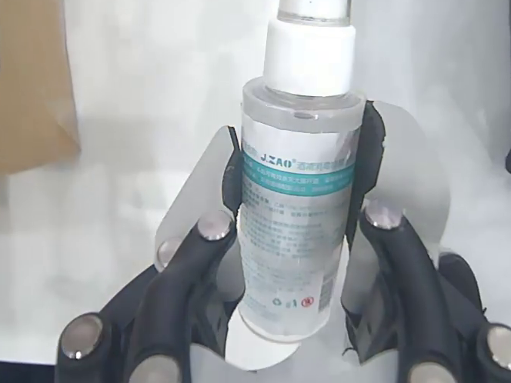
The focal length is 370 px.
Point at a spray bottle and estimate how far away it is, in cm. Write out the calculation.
Position in the image: (304, 114)
Edge pixels: (243, 116), (357, 134)
Span in the image = √((357 - 243)² + (134 - 116)²) = 115 px
Physical span ≈ 3.4 cm
Depth = focal length · physical span / span in the image = 370 · 3.4 / 115 = 10.9 cm
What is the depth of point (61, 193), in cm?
27.1
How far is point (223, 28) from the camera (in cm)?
26.0
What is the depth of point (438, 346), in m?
0.063
